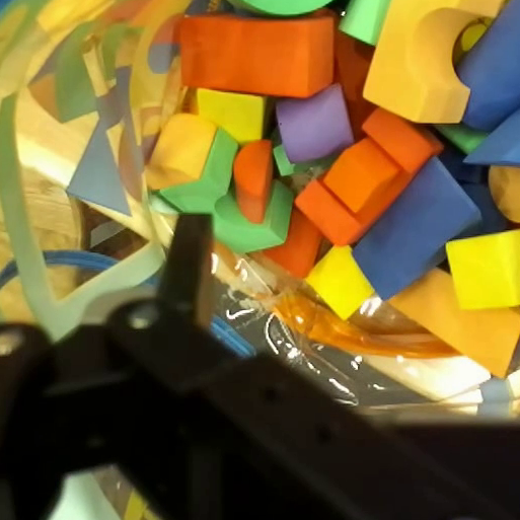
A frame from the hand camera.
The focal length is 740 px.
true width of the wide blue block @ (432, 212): 4.1 centimetres
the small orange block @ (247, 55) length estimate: 8.0 centimetres
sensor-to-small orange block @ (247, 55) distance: 38.2 centimetres
